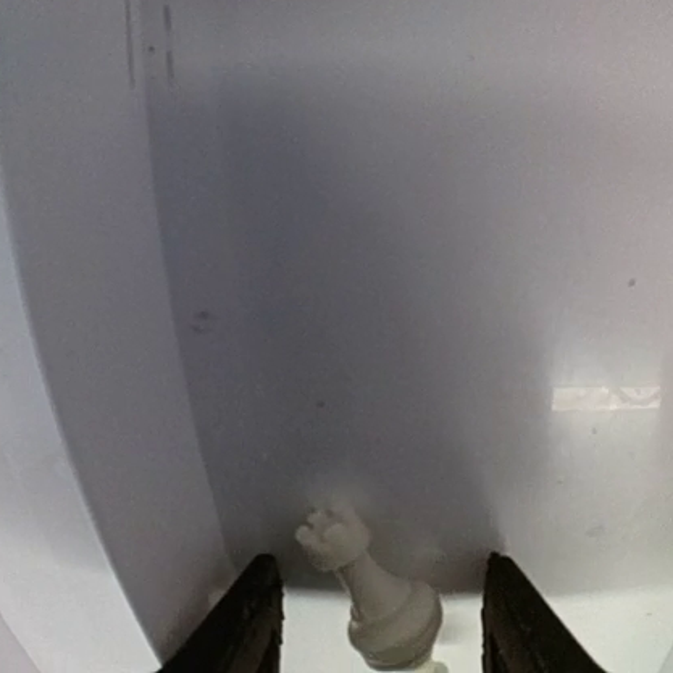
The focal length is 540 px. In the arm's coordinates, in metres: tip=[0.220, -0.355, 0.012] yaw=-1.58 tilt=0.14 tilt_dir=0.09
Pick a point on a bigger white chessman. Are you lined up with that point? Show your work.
Bigger white chessman: pixel (397, 612)
Spot straight below the gripper: (384, 583)
Gap right in the picture: about 0.003 m
Gap up in the picture: about -0.003 m
Picture right, in the arm's axes = (cos(yaw), sin(yaw)) = (cos(-1.58), sin(-1.58)) = (-0.009, -1.000)
Picture up, in the arm's axes = (-sin(yaw), cos(yaw)) = (1.000, -0.009)
Move = gap right * picture right + gap up * picture up = 0.003 * (-0.009, -1.000) + (-0.003) * (1.000, -0.009) = (-0.003, -0.003) m
New position = tip + move = (0.220, -0.355) + (-0.003, -0.003) = (0.217, -0.358) m
Distance to move = sqrt((-0.003)^2 + (-0.003)^2) = 0.004 m
Lined up (within 0.02 m)? 0.004 < 0.02, so yes
